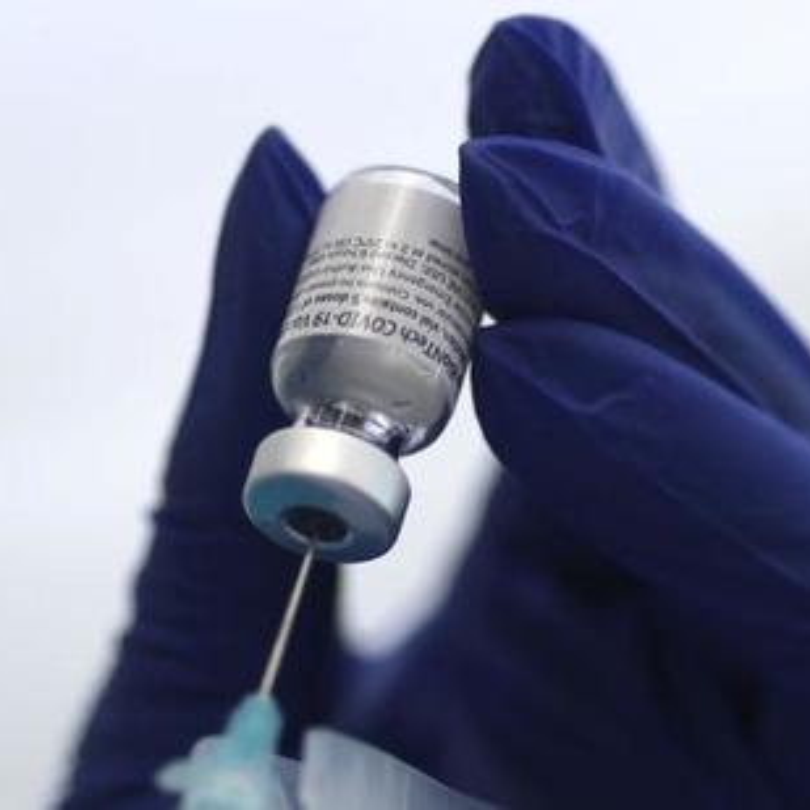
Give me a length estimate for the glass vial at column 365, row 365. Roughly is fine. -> I make the glass vial at column 365, row 365 about 4 cm.
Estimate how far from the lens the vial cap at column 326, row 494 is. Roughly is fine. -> That's 20 cm.
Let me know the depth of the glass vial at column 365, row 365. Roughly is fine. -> 21 cm.
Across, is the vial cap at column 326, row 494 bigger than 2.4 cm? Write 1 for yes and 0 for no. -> 0
